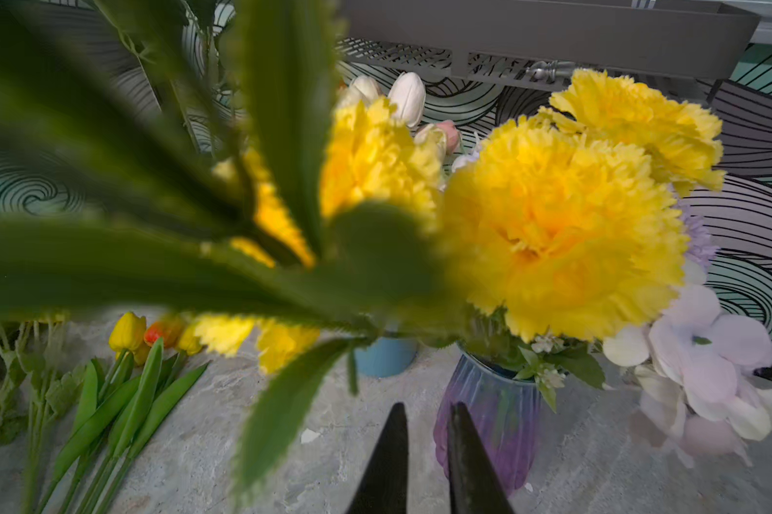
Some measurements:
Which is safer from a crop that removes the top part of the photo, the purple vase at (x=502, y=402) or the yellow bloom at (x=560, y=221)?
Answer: the purple vase
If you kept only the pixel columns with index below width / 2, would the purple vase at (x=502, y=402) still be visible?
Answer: no
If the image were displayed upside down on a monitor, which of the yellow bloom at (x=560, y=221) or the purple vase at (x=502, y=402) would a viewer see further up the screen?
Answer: the purple vase
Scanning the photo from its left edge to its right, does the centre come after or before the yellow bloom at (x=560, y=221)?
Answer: before
